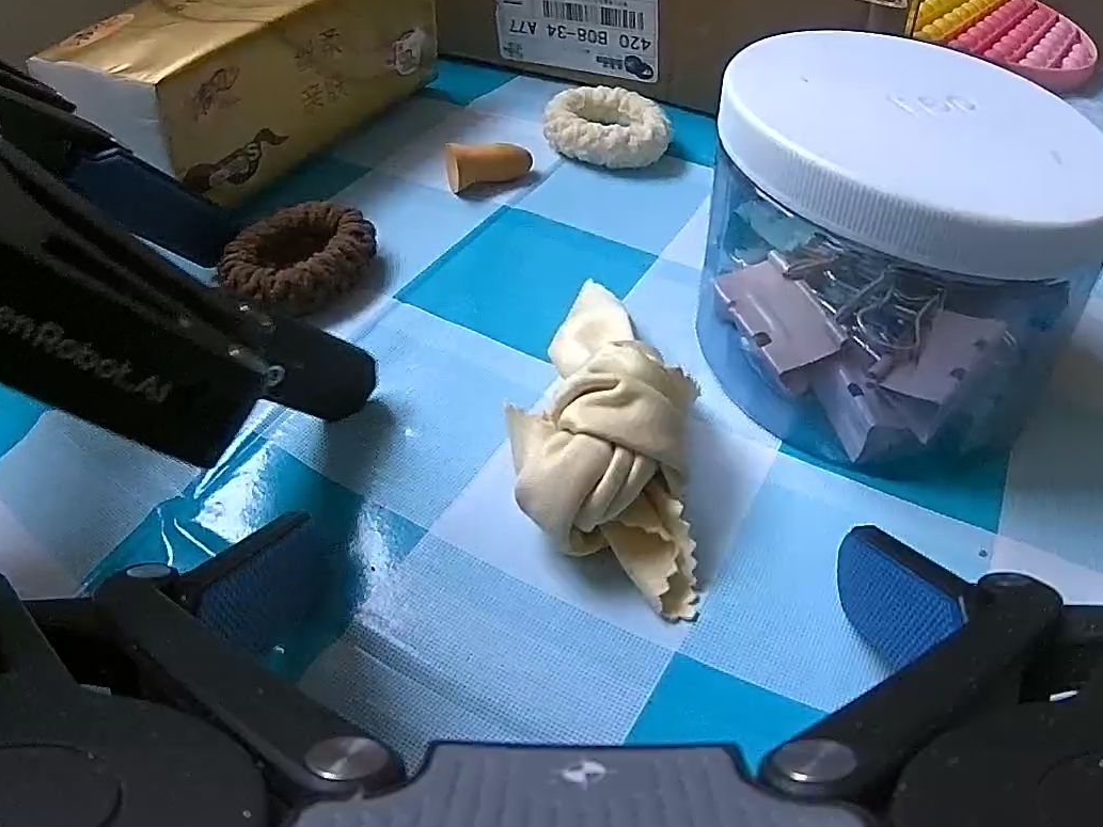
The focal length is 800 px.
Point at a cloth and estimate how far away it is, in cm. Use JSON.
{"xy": [601, 467], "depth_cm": 14.7}
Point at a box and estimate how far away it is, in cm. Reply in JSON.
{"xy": [661, 29], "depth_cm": 29.4}
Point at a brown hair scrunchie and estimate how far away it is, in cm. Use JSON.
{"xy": [293, 260], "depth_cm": 22.3}
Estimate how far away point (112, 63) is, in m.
0.212
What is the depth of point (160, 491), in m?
0.163
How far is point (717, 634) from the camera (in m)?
0.144
